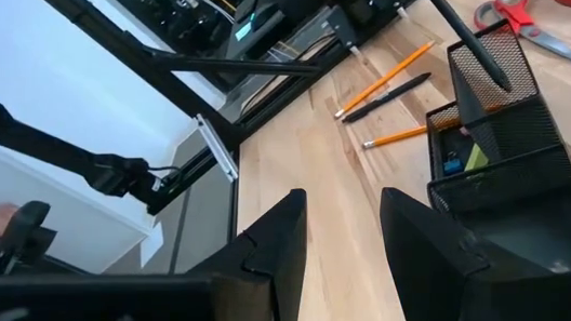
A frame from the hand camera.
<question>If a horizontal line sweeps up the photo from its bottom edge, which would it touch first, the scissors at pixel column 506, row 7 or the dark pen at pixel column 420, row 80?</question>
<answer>the dark pen</answer>
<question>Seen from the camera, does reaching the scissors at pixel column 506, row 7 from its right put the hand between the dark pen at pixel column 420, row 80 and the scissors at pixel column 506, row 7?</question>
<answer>no</answer>
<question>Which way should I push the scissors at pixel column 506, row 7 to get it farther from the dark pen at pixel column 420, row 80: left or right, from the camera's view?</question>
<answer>right</answer>
